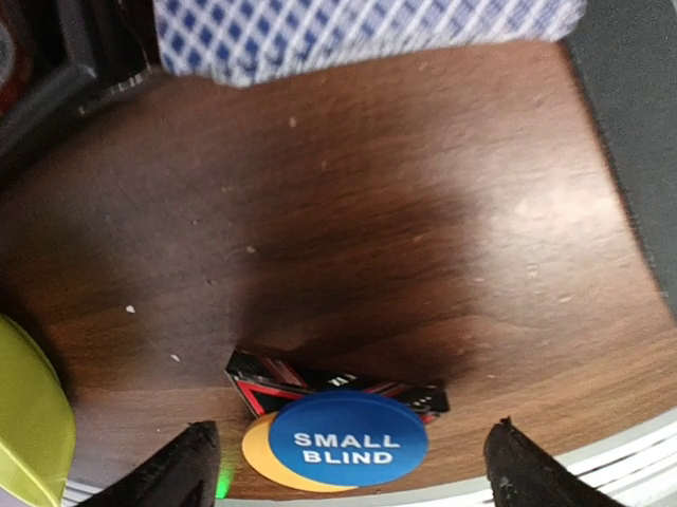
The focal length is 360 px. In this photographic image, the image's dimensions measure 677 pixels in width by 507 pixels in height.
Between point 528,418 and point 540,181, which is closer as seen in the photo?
point 540,181

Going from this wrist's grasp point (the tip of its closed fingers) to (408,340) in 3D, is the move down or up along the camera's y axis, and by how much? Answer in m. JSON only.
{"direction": "up", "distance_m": 0.030}

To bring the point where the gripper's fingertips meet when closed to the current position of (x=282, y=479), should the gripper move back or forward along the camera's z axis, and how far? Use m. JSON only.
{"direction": "forward", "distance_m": 0.021}

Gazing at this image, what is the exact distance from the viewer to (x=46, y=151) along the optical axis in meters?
0.077

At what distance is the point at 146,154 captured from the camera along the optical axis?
0.255ft

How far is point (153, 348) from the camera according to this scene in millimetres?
107

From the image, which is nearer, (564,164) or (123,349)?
(564,164)

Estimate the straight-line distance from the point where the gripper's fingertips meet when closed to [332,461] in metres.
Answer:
0.014

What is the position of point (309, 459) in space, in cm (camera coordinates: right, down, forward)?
(-1.2, 6.2, 10.1)

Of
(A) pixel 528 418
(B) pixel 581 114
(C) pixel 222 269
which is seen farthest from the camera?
(A) pixel 528 418

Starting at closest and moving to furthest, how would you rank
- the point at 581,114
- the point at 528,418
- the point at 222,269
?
the point at 581,114 → the point at 222,269 → the point at 528,418

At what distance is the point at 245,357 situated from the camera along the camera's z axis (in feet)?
0.334

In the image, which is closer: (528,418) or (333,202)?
(333,202)

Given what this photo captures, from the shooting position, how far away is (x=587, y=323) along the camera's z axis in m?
0.095

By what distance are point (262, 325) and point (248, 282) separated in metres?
0.015

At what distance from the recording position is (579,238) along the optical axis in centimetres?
8.3

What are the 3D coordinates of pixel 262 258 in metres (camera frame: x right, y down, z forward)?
(-0.022, -0.001, 0.090)

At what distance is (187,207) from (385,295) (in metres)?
0.056

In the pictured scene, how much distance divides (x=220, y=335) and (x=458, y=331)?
0.232ft

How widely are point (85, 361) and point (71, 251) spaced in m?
0.053

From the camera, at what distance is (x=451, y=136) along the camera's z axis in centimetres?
7.4

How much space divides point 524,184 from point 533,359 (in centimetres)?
5.9

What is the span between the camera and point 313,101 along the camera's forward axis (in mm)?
72

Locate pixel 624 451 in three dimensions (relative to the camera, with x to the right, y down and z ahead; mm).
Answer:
(147, 100, 131)

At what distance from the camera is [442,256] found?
0.087 m

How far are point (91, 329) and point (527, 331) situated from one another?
14.9 cm

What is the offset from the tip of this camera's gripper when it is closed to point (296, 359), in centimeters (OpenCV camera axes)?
(-1.7, -2.3, 1.1)
